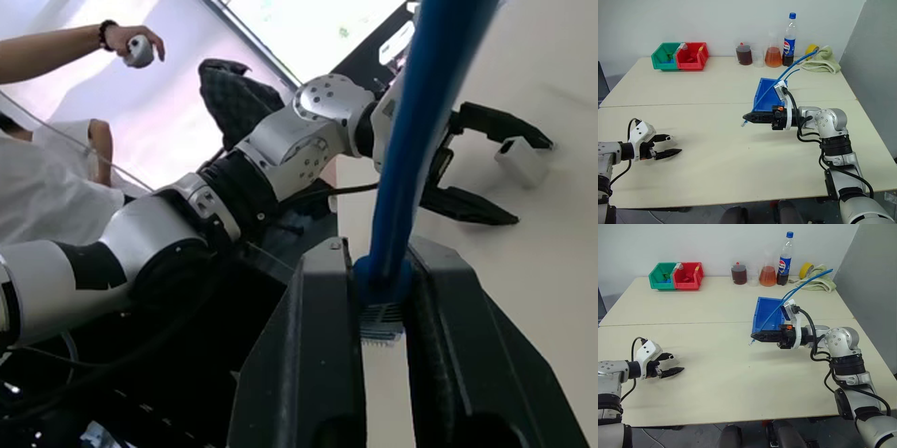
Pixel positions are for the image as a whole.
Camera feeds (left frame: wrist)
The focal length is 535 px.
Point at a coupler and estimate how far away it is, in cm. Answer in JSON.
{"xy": [522, 161], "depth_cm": 37.7}
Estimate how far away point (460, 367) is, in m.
0.06
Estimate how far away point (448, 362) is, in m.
0.06
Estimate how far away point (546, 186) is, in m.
0.37
